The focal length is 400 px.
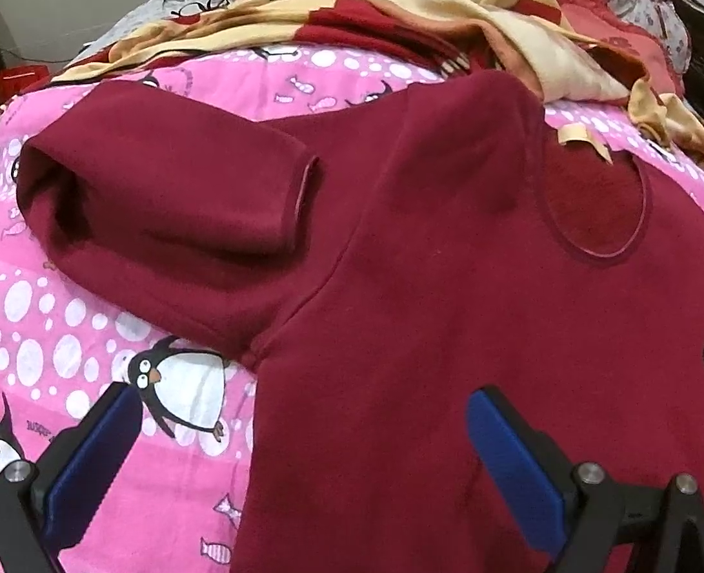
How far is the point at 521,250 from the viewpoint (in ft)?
0.68

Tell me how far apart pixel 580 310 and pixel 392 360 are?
0.377ft

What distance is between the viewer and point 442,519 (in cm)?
14.7

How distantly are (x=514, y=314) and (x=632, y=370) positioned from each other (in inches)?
3.39

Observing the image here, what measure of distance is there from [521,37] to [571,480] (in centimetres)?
33.1

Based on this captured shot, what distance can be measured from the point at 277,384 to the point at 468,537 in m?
0.11

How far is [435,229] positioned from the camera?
0.20 meters

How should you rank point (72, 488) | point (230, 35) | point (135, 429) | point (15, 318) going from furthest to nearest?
point (230, 35), point (15, 318), point (135, 429), point (72, 488)

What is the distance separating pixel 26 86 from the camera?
2.980 feet

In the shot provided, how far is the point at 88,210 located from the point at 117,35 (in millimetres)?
621

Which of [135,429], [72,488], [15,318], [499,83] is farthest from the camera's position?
[499,83]

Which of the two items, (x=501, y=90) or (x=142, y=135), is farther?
(x=501, y=90)

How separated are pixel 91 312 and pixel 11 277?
63 mm

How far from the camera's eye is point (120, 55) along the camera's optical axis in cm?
32.0

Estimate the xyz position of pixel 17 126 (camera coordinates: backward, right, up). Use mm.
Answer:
(-238, -295, 144)

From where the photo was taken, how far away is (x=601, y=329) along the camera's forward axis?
191mm

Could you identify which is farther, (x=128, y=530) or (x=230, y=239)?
(x=230, y=239)

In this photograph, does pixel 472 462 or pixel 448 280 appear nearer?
pixel 472 462

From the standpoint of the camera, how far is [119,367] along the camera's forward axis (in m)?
0.17

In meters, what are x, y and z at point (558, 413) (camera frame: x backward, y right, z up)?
(-0.171, 0.105, -0.063)

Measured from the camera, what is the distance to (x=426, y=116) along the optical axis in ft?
0.68

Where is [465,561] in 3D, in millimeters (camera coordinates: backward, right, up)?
(-137, 53, -118)

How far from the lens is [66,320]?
16.9 centimetres
